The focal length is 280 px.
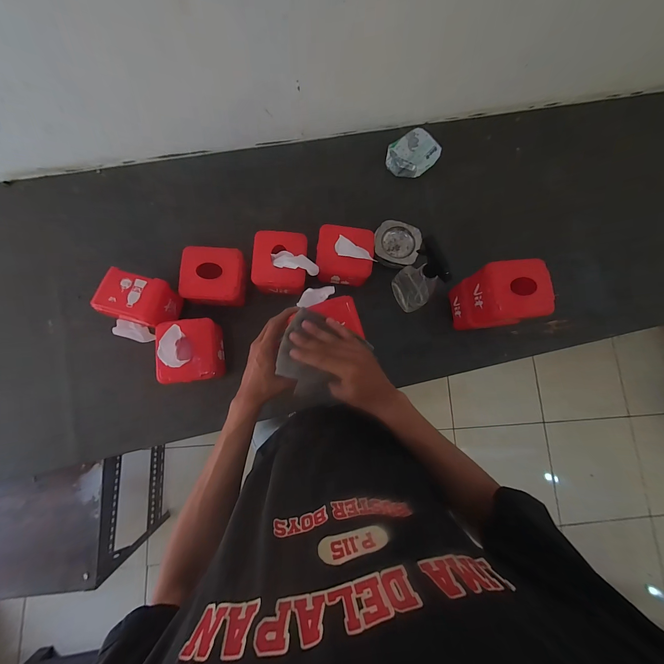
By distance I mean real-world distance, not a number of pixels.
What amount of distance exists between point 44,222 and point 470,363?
1.064 metres

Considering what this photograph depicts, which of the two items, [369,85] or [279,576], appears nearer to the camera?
[279,576]

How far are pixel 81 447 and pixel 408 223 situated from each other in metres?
0.923

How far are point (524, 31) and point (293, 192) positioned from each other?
63.1 centimetres

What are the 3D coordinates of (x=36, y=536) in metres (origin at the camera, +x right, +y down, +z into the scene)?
(-0.897, 0.623, 0.859)

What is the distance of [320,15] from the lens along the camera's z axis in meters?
0.538

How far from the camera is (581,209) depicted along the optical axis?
100.4 cm

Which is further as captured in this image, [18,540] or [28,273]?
[18,540]

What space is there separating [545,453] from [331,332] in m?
1.573

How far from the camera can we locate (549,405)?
1.626m

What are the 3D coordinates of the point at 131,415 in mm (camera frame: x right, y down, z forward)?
(-444, 186, 626)

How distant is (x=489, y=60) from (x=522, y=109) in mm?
226

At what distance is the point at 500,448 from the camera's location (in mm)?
1554

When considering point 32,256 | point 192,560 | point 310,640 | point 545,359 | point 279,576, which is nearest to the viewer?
point 310,640

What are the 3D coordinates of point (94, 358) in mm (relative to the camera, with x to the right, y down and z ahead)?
(-528, 58, 628)

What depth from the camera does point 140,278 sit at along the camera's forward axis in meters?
0.566

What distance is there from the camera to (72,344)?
2.061 feet

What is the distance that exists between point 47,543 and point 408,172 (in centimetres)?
151.6

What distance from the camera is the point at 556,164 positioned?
3.199 ft

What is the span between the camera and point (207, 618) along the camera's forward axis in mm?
202

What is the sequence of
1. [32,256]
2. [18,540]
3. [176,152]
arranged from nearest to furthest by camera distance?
[32,256] < [176,152] < [18,540]

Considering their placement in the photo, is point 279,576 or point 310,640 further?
point 279,576

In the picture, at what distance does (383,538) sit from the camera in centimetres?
24.5
